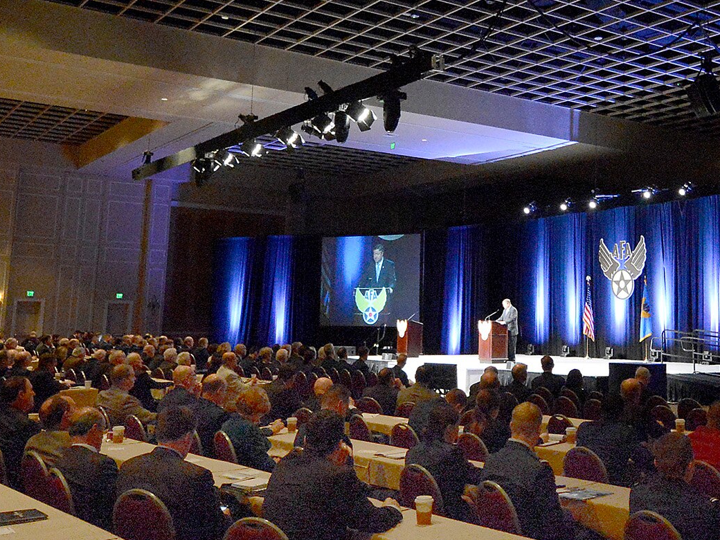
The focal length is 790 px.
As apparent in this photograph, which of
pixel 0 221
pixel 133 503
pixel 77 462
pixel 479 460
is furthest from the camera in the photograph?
pixel 0 221

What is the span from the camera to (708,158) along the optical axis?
623 inches

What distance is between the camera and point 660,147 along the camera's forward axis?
50.6 feet

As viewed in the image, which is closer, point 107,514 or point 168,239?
point 107,514

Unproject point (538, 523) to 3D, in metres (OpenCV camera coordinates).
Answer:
(0.90, 1.28, 3.91)

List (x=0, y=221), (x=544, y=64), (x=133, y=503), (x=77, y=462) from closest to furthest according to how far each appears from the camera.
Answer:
(x=133, y=503) < (x=77, y=462) < (x=544, y=64) < (x=0, y=221)

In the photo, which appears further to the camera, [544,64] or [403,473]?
[544,64]

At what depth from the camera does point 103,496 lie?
4.40 m

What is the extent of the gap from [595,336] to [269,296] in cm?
990

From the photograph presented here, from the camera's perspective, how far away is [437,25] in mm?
11000

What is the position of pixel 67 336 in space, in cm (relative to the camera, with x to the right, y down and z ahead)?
(-764, 176, 2084)

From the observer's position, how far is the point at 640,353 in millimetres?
17921

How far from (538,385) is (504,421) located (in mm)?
3436

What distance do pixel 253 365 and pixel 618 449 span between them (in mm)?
8077

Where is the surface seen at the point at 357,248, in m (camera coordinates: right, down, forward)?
(-0.06, -0.60, 22.80)

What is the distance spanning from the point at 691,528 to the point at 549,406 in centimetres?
583

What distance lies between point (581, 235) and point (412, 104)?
330 inches

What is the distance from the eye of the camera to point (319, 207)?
81.7 feet

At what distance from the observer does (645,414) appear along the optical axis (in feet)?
19.6

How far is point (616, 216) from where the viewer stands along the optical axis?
1889 cm

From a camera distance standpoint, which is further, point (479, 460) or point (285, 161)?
point (285, 161)

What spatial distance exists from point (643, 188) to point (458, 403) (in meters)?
10.5

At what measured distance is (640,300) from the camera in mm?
18218
